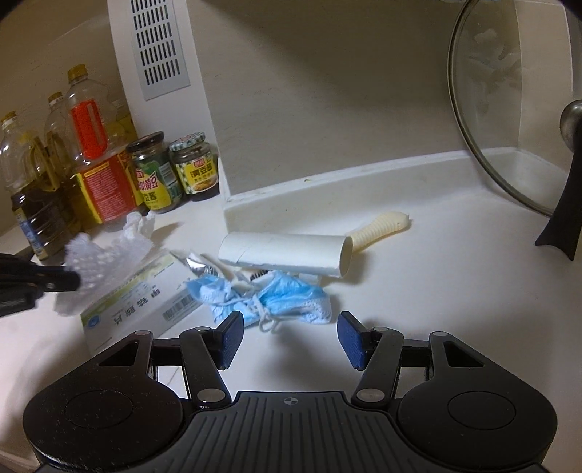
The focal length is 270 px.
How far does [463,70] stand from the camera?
22.9cm

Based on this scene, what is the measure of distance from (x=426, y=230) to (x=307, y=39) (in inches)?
8.99

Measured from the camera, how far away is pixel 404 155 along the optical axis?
284 millimetres

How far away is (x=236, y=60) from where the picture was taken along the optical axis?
0.19 meters

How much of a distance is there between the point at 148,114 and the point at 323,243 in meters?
0.39

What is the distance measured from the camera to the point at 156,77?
34.4cm

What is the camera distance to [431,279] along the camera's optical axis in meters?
0.21

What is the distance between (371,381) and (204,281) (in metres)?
0.17

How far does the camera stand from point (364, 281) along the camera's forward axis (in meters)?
0.23

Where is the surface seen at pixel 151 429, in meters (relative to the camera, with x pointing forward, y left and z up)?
(0.042, 0.028, -0.036)

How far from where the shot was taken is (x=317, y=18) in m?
0.18

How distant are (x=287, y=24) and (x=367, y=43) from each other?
8.2 centimetres

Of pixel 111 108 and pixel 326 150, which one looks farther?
pixel 111 108

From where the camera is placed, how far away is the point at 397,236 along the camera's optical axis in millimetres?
268

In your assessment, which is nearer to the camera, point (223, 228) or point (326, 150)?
point (326, 150)

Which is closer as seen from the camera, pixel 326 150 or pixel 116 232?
pixel 326 150

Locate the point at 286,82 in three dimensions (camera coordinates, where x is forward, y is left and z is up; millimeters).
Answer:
(213, 2, 153)

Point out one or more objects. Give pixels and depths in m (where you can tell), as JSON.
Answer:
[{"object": "bubble wrap", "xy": [98, 262]}, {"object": "glass pot lid", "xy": [509, 109]}, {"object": "blue face mask", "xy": [287, 294], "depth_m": 0.193}, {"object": "white cardboard tube", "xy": [287, 254], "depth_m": 0.211}]
